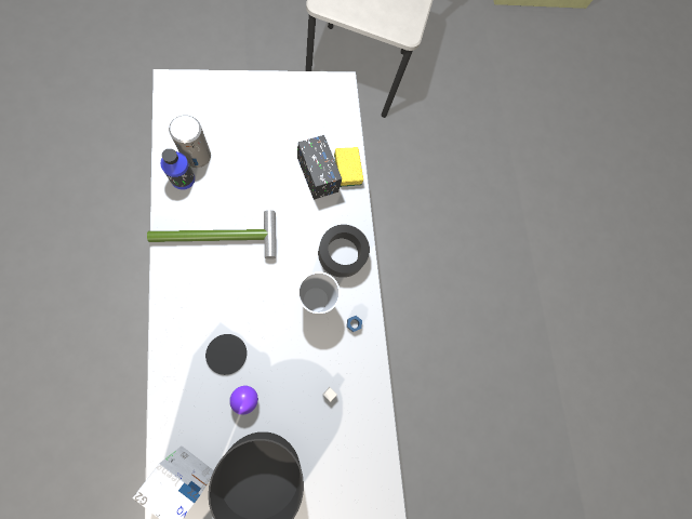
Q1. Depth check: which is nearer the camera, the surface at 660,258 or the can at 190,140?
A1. The can at 190,140.

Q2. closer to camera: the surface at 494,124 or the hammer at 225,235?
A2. The hammer at 225,235, I think.

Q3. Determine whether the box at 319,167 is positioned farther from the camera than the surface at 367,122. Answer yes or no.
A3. No

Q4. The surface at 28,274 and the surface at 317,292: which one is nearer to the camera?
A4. The surface at 317,292 is closer.

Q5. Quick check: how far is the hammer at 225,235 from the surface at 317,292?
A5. Somewhere around 0.24m.

